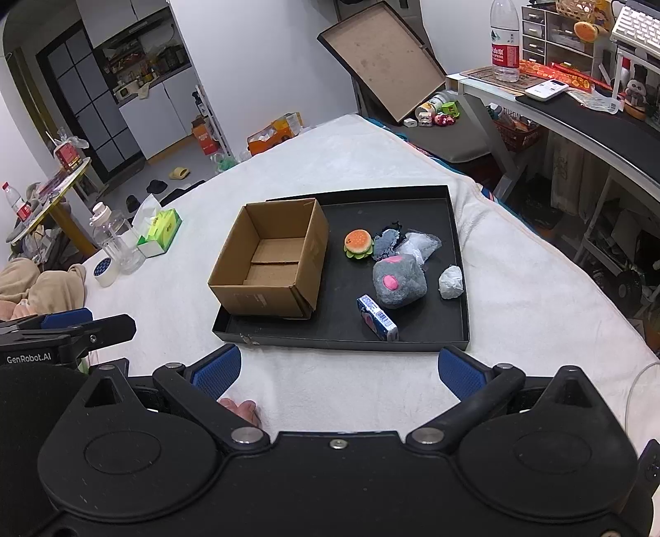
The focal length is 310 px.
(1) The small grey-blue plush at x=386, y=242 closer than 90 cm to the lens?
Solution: yes
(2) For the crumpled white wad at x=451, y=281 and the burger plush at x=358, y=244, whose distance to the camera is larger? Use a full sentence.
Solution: Comparing the crumpled white wad at x=451, y=281 with the burger plush at x=358, y=244, the object at greater depth is the burger plush.
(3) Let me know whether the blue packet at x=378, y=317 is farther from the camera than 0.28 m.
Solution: yes
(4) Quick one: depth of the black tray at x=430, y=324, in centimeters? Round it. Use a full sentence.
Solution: The estimated depth of the black tray at x=430, y=324 from the camera is 45 cm.
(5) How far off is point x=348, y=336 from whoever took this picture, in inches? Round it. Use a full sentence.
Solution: From where the picture was taken, point x=348, y=336 is about 18 in away.
